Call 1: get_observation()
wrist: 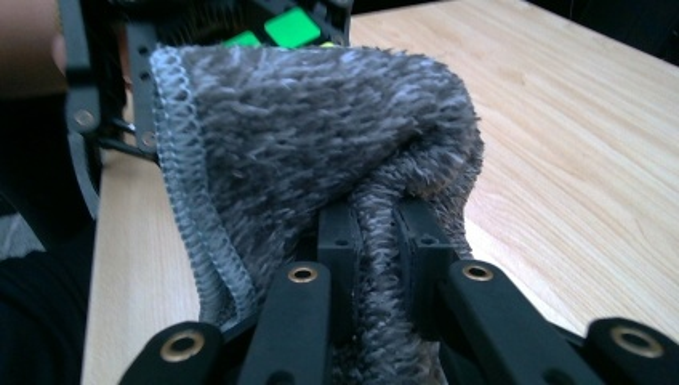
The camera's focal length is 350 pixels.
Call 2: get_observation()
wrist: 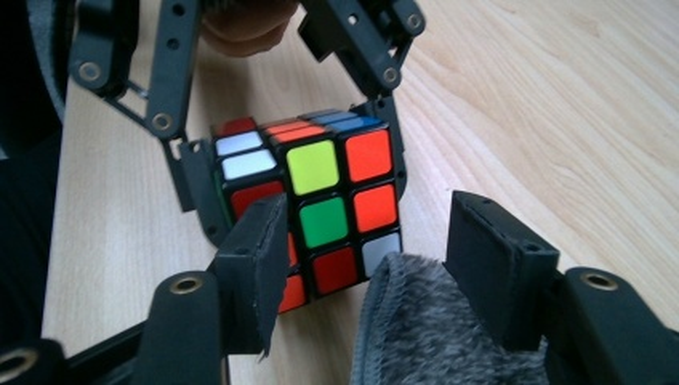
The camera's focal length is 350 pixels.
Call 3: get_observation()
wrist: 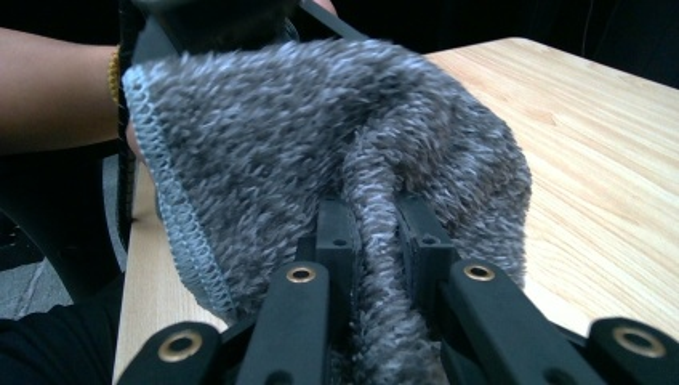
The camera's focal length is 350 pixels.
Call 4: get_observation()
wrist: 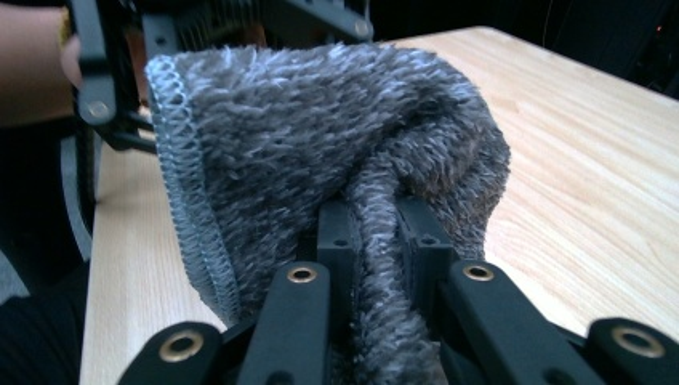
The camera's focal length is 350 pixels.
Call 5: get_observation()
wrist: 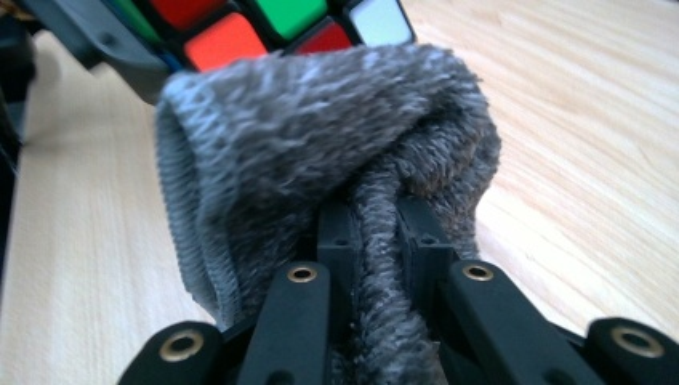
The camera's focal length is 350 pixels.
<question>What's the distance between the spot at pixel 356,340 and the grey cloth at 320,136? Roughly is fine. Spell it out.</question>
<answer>five centimetres</answer>
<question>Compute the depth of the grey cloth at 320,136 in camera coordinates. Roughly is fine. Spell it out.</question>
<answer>eight centimetres</answer>
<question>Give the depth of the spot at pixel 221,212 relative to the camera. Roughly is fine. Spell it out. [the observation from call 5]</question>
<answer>eight centimetres</answer>
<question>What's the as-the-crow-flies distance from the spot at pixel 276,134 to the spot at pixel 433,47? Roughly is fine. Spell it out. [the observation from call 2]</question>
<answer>twenty-one centimetres</answer>
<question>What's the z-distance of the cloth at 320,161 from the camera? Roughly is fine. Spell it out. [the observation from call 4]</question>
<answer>eight centimetres</answer>
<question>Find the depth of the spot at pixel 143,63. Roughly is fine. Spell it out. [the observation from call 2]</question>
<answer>twenty-two centimetres</answer>
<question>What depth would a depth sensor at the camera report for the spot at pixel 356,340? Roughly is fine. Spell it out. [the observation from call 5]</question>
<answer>eight centimetres</answer>
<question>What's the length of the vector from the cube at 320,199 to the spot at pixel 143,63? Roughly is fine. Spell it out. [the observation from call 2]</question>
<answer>nineteen centimetres</answer>
